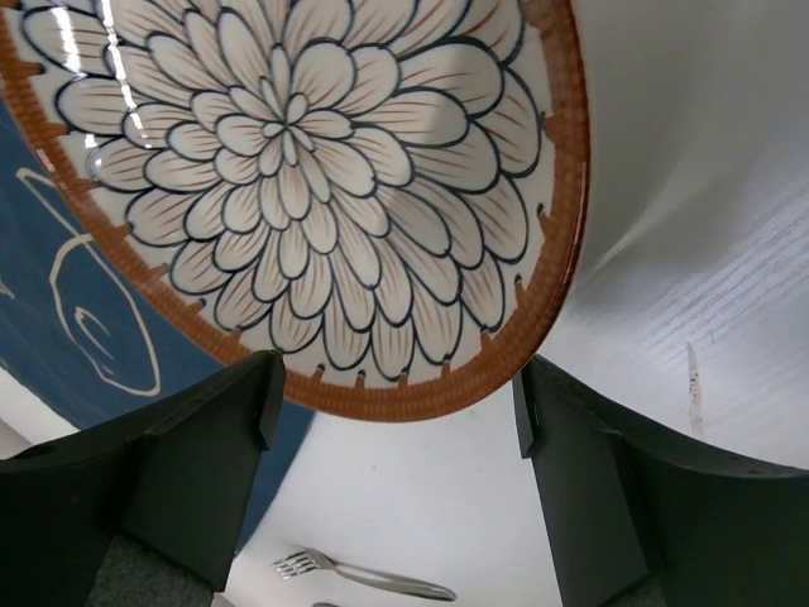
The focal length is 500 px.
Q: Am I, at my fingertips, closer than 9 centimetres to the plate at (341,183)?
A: yes
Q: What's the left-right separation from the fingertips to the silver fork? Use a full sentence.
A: The side-to-side move that centers the gripper on the silver fork is 9.0 centimetres to the left.
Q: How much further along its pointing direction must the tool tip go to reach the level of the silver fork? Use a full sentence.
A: The forward distance from the fingertips along the approach axis to the silver fork is 2.5 centimetres.
